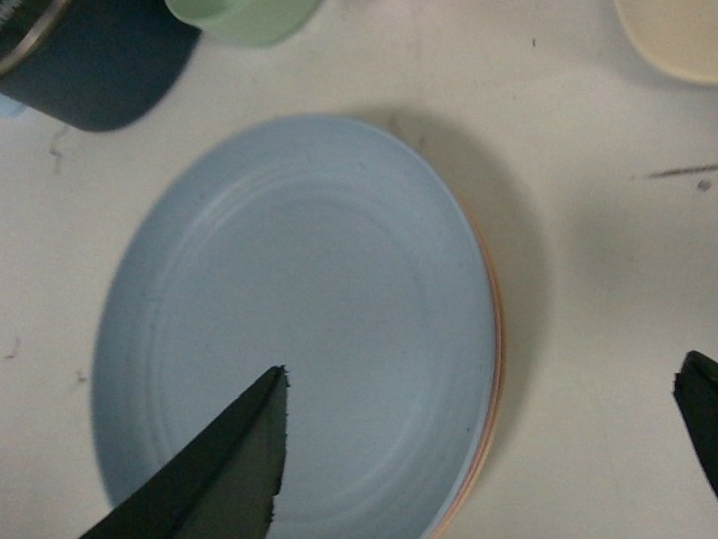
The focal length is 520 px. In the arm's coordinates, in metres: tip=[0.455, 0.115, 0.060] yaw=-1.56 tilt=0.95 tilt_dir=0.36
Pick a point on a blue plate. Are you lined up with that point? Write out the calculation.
Blue plate: at (310, 247)
Spot straight below the gripper: (574, 411)
Offset right in the picture: about -0.131 m
Offset up in the picture: about 0.087 m
Picture right, in the arm's axes = (cos(yaw), sin(yaw)) = (cos(-1.56), sin(-1.56)) = (0.011, -1.000)
Picture up, in the arm's axes = (-sin(yaw), cos(yaw)) = (1.000, 0.011)
Move = offset right * picture right + offset up * picture up = -0.131 * (0.011, -1.000) + 0.087 * (1.000, 0.011) = (0.086, 0.132) m
New position = tip + move = (0.455, 0.115) + (0.086, 0.132) = (0.541, 0.247) m
Distance to move = sqrt(0.086^2 + 0.132^2) = 0.158 m
Lined up (within 0.02 m)? 0.158 >= 0.02, so no
